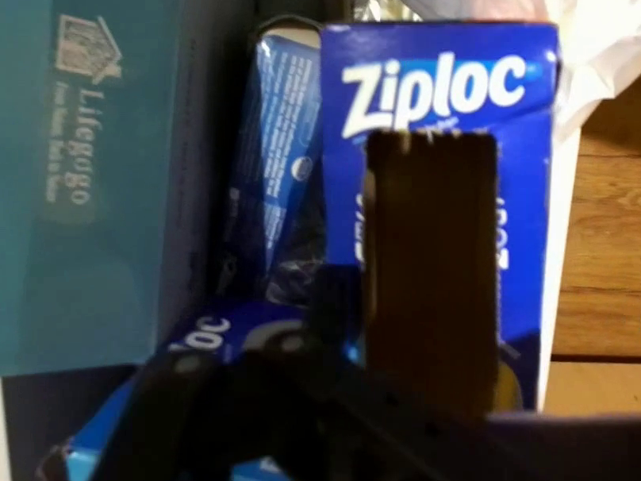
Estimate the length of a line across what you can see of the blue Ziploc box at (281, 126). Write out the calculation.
Physical size ≈ 13.8 cm
Edge pixels: (250, 297), (301, 20)
Size in pixels = √((301 - 250)² + (297 - 20)²) = 282 px
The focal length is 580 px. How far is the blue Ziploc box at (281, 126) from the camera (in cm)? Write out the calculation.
Depth = focal length · physical size / size in pixels = 580 · 13.8 / 282 = 28.4 cm
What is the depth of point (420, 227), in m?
0.153
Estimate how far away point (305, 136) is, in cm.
27.4
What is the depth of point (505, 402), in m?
0.165
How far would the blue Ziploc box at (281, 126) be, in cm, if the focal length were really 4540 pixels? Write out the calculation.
Depth = focal length · physical size / size in pixels = 4540 · 13.8 / 282 = 222.2 cm
